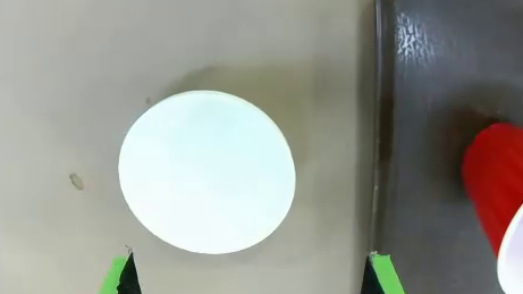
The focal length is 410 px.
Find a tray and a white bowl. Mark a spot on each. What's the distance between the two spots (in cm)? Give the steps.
Tray: at (472, 38), depth ≈ 24.4 cm
White bowl: at (208, 167), depth ≈ 25.4 cm
Offset in the image plane ≈ 20.0 cm
Depth offset = 25.4 - 24.4 = 1.0 cm
Total distance = sqrt(offset in the image plane^2 + depth offset^2) = sqrt(20.0^2 + 1.0^2) = 20.0 cm
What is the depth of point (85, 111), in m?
0.299
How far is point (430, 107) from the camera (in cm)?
26.8
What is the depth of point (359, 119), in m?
0.282
